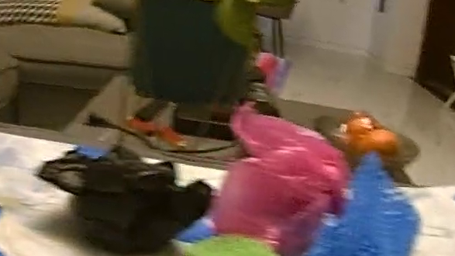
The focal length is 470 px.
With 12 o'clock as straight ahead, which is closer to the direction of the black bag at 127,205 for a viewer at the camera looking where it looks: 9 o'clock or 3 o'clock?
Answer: 9 o'clock
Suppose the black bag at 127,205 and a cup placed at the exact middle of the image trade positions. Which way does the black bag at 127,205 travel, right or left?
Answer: right
